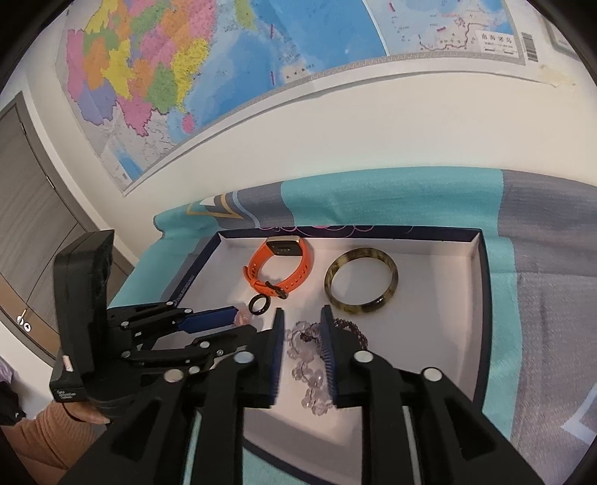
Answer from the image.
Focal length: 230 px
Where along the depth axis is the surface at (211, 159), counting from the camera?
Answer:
31.0 centimeters.
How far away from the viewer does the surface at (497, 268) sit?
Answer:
13.2 centimeters.
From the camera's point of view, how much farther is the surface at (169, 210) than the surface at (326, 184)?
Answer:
21.4 centimeters.
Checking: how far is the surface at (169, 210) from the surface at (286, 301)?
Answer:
41.6 centimeters.
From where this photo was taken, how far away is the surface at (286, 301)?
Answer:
20.5 centimeters.
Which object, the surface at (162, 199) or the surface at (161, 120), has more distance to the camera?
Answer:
The surface at (162, 199).
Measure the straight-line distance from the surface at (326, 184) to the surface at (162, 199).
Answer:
43.1 centimeters.
